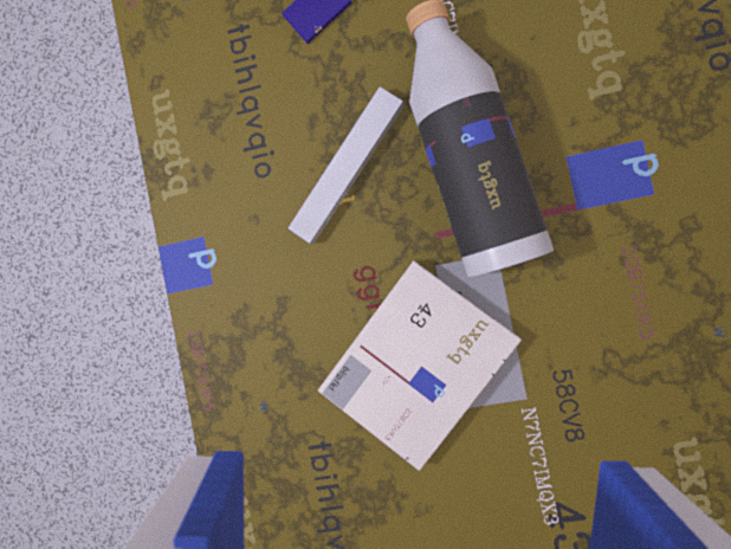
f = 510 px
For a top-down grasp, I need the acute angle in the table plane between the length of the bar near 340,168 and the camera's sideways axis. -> 56°.
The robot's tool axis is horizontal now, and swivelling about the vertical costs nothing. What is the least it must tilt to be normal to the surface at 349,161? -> 90°.
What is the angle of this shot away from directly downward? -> 8°.
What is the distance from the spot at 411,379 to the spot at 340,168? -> 7in.
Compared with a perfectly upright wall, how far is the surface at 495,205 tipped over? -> 88°.
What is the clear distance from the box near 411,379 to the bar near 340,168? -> 3in.
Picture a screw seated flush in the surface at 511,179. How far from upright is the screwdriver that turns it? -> 30°.
